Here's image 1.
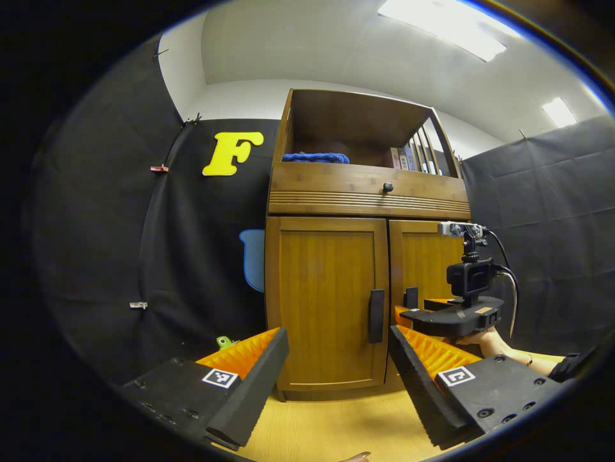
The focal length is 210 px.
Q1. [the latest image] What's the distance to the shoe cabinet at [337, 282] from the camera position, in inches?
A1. It's 17.2 inches away.

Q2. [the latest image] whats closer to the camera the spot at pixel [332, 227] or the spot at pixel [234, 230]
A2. It's the spot at pixel [332, 227].

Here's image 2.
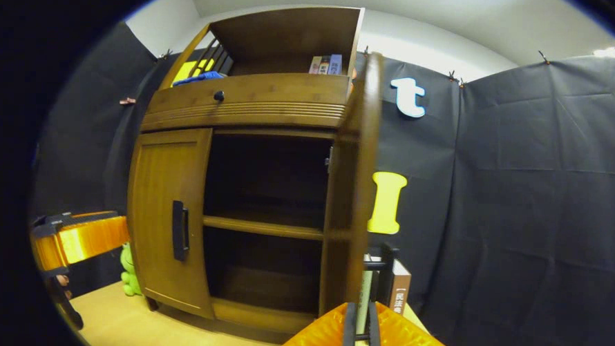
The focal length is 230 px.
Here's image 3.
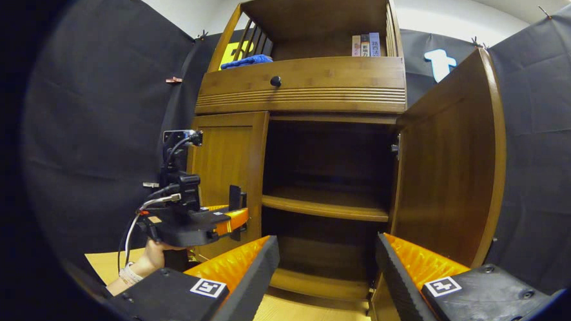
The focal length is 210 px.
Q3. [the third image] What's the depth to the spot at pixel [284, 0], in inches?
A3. 23.6 inches.

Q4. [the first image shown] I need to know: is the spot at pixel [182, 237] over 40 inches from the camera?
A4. no

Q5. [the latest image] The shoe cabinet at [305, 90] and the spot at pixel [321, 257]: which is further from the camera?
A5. The spot at pixel [321, 257] is the more distant one.

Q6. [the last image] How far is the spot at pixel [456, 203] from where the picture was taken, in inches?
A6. Close to 5.0 inches.

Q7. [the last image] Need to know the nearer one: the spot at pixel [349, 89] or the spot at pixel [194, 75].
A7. I'd say the spot at pixel [349, 89].

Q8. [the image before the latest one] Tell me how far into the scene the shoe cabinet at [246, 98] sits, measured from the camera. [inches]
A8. The depth is 18.4 inches.

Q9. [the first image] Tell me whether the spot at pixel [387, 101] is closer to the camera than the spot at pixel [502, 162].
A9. yes

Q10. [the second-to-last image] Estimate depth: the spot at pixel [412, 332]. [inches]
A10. Looks like 2.8 inches.

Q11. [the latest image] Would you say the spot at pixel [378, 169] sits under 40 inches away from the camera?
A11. yes

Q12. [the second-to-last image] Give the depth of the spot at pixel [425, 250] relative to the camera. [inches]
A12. 34.8 inches, roughly.

